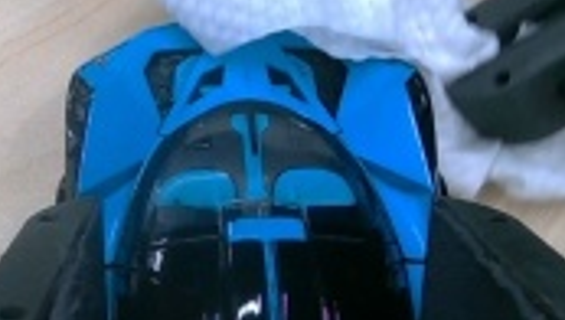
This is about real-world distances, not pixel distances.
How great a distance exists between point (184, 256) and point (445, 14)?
0.256ft

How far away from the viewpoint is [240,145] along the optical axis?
0.367 feet

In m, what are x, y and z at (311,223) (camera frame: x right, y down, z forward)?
(0.004, 0.009, 0.098)

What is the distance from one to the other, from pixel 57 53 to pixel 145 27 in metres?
0.022

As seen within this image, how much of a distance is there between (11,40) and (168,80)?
56mm

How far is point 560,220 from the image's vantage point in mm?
153

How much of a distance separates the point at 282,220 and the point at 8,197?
0.071 meters

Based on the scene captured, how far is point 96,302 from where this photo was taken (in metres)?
0.085

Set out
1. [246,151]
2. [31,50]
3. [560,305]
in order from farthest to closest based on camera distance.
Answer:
[31,50] → [246,151] → [560,305]

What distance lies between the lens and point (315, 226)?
0.320 feet

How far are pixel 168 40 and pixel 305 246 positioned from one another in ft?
0.189

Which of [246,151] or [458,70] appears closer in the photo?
[246,151]

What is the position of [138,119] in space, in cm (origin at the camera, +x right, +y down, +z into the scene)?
(-2.4, -0.7, 11.6)

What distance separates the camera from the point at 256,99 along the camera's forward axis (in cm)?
12.0

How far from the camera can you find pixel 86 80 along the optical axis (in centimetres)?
11.8

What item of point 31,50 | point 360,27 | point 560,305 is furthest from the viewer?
point 31,50

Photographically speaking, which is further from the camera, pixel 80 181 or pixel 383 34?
pixel 383 34

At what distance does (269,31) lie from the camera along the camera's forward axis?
12.6 cm

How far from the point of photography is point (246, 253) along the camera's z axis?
0.303 ft

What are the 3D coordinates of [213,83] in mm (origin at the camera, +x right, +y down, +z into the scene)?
(-12, -13, 126)

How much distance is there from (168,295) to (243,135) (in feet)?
0.108

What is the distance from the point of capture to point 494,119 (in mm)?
142

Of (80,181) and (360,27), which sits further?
(360,27)
